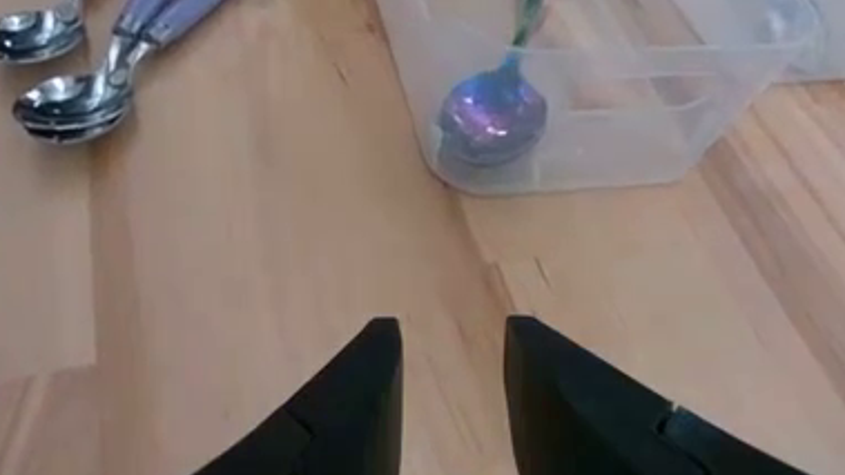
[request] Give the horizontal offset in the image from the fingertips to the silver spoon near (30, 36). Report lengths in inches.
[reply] Should be 6.4 in to the left.
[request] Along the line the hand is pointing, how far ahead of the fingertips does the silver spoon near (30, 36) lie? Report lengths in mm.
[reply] 209 mm more.
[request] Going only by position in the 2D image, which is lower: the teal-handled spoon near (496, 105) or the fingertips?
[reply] The fingertips are lower in the 2D image.
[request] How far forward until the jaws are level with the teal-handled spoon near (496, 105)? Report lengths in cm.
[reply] 16.1 cm forward.
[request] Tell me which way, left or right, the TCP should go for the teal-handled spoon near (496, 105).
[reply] I'm going with right.
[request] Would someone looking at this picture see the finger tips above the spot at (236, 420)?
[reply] Yes.
